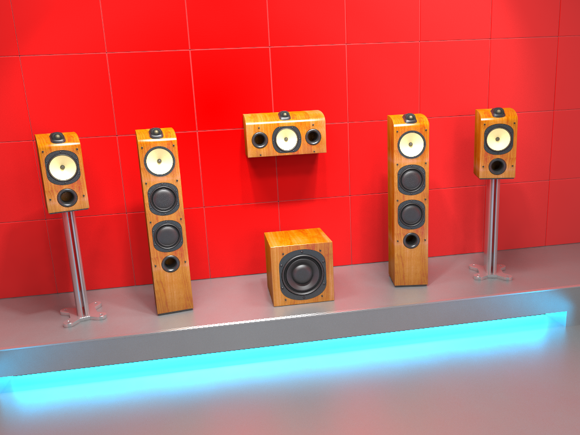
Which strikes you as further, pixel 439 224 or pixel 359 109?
pixel 439 224

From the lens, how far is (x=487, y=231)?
3.17m

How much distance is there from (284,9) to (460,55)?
1223mm

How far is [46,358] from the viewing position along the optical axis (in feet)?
8.49

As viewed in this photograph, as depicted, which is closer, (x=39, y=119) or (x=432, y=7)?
(x=39, y=119)

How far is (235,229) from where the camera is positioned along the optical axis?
340cm

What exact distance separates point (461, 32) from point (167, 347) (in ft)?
8.93

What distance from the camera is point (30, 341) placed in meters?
2.62

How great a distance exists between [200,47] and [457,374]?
2.40 metres

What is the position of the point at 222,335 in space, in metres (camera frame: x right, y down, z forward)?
(-0.36, 0.63, 2.70)

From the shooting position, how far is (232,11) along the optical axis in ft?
10.2

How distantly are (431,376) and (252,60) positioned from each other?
214 centimetres

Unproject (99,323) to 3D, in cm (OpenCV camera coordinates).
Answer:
(-106, 59, 281)

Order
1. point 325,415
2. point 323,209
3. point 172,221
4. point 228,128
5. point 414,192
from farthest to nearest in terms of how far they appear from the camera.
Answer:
point 323,209 > point 228,128 > point 414,192 > point 172,221 > point 325,415

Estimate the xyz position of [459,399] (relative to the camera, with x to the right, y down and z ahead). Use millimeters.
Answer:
(791, 852, 2351)

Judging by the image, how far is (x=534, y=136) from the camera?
3.59 meters

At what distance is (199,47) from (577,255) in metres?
2.93

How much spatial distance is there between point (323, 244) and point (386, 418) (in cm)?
100

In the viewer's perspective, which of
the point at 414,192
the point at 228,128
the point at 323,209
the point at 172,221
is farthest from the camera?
the point at 323,209

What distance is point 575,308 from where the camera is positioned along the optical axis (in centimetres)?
300

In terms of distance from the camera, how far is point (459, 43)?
336 centimetres

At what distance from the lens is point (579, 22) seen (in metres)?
3.46
